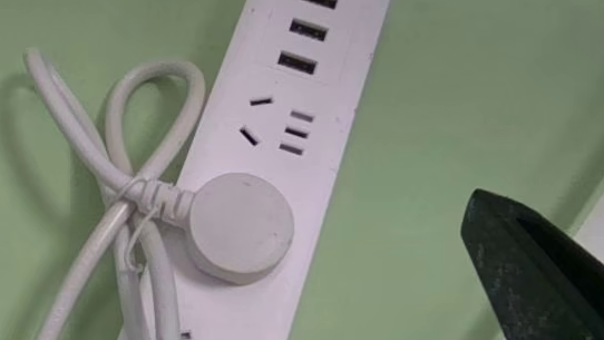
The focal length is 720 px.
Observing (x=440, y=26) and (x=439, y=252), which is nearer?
(x=439, y=252)

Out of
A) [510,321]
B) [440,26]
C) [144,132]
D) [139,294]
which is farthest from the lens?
[440,26]

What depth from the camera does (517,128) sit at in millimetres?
298

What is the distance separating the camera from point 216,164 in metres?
0.23

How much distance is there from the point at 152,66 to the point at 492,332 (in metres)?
0.15

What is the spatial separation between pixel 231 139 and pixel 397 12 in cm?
10.8

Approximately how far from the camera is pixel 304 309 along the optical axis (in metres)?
0.25

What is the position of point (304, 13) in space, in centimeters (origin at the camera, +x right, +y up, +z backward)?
(0.0, 5.4, -26.4)

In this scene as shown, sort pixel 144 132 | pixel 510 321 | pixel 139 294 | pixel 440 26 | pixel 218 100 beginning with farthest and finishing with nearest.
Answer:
pixel 440 26
pixel 144 132
pixel 218 100
pixel 139 294
pixel 510 321

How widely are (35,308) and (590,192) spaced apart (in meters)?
0.20

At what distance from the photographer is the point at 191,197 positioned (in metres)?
0.21

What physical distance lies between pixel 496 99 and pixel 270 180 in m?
0.11

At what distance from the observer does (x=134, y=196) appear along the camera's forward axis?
21.1 centimetres

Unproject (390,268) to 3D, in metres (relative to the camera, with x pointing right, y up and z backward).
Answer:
(0.030, -0.035, -0.263)

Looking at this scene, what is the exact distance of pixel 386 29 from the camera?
1.005 feet

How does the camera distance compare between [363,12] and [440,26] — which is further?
[440,26]

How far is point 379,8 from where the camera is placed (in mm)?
271

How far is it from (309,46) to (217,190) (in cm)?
7.1

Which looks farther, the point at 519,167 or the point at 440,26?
the point at 440,26

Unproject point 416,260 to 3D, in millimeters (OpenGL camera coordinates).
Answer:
(39, -32, -267)

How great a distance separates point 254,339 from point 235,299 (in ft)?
0.04

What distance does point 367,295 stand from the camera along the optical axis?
257mm

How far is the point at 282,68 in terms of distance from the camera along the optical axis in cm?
25.2
